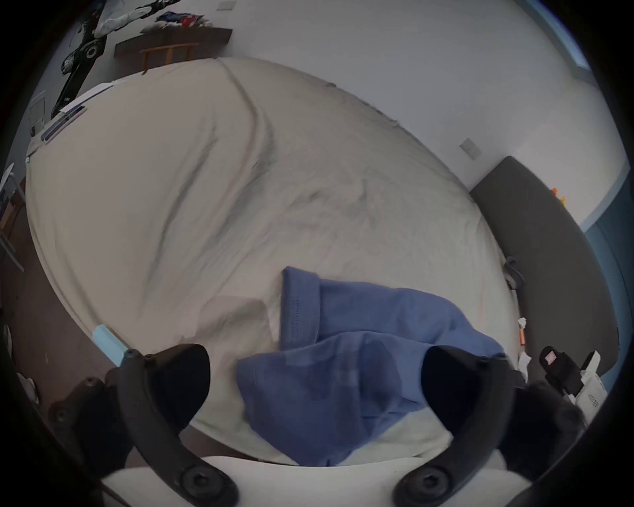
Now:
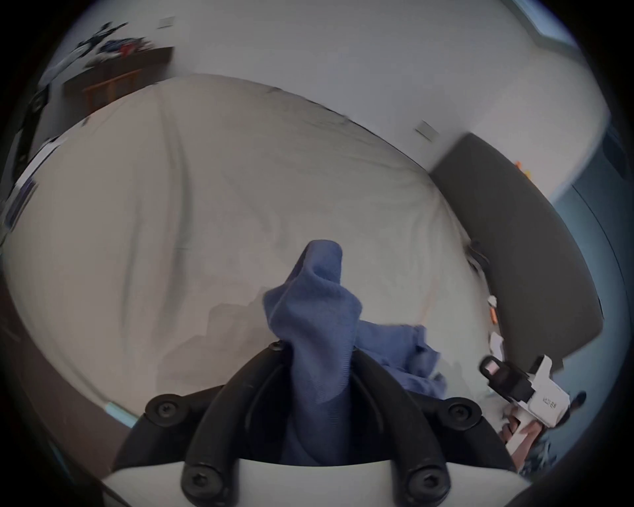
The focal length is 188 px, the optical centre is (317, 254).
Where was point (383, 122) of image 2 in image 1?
[431, 133]
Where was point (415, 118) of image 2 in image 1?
[462, 134]
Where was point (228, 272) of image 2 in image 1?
[310, 205]
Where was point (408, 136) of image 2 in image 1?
[453, 151]
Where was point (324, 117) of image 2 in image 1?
[378, 117]
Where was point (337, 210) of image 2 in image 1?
[405, 190]
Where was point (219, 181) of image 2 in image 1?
[296, 131]
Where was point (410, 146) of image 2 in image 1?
[453, 161]
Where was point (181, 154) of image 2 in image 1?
[254, 104]
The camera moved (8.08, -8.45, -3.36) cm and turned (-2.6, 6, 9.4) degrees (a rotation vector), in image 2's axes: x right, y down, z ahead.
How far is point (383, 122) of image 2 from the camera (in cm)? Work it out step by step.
Match in image 1: (431, 133)
Lens distortion: too large to triangulate
Depth by eye ~ 102.7 cm
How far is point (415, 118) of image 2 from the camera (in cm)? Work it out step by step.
Match in image 1: (462, 134)
Lens distortion: too large to triangulate
Depth by eye ~ 95.2 cm
